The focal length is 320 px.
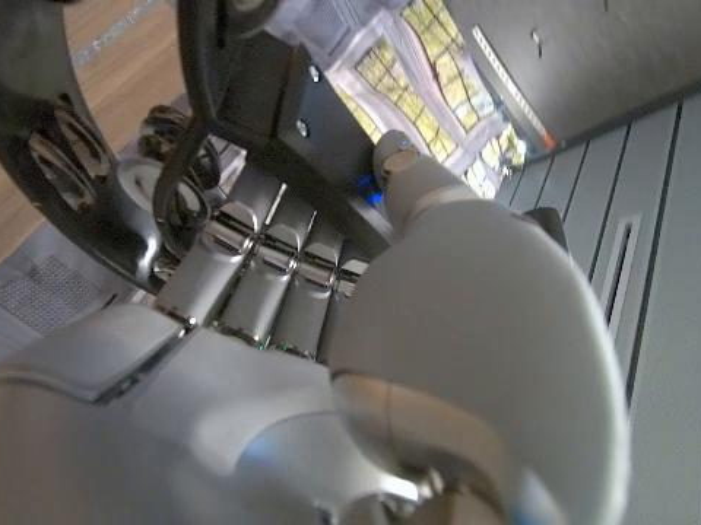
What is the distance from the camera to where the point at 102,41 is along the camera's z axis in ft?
1.338

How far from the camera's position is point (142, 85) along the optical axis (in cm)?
56.3

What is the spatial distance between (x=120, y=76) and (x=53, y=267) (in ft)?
1.054

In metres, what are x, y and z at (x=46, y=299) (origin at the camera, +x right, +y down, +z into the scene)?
(-0.523, 0.059, 0.500)

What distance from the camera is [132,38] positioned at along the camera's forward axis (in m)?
0.461

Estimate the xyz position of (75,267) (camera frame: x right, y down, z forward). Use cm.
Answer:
(-49.3, 0.8, 52.8)

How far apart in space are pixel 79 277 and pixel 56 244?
0.065 meters

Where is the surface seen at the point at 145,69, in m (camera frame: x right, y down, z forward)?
(-0.361, -0.312, 0.540)

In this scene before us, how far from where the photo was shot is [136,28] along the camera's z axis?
0.459 m

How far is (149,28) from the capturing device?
48.7 centimetres

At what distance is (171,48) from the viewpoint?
584mm

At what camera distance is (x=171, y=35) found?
56.0 cm

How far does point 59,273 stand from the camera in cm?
51.5

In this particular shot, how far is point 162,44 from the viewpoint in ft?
1.798
